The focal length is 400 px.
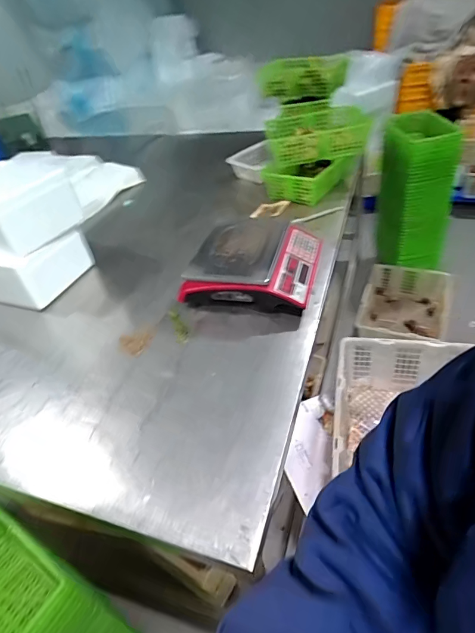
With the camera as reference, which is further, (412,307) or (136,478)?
(412,307)

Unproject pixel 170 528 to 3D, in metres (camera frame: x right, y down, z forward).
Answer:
(-0.108, 0.343, 0.644)

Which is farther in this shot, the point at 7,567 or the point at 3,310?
the point at 3,310

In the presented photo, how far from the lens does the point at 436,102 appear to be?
2.09m

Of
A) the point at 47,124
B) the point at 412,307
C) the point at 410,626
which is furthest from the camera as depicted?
the point at 47,124

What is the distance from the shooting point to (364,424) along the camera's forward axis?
40.80 inches

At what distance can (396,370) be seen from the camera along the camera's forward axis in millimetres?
1066

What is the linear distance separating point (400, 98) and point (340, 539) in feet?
7.74

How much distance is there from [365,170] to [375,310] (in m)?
0.79

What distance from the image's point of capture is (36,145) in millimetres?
1890

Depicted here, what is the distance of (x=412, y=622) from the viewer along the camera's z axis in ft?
1.01

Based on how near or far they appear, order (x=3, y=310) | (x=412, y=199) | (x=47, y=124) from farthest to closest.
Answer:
(x=47, y=124), (x=412, y=199), (x=3, y=310)

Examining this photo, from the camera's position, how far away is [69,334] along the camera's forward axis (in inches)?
41.83

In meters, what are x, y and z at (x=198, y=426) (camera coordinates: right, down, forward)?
(-0.076, 0.216, 0.781)

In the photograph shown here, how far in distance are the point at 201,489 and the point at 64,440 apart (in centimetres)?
30.1

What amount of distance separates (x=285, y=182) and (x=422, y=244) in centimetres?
98.5

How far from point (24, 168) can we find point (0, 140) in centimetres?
61.0

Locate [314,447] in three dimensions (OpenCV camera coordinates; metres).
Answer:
(0.197, 0.334, 1.015)

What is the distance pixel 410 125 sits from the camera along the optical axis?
1455 mm

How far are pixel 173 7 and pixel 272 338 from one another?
1.99 meters

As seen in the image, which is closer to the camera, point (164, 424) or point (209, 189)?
point (164, 424)

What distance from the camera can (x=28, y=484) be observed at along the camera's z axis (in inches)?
28.66

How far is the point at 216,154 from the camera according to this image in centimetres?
171.6
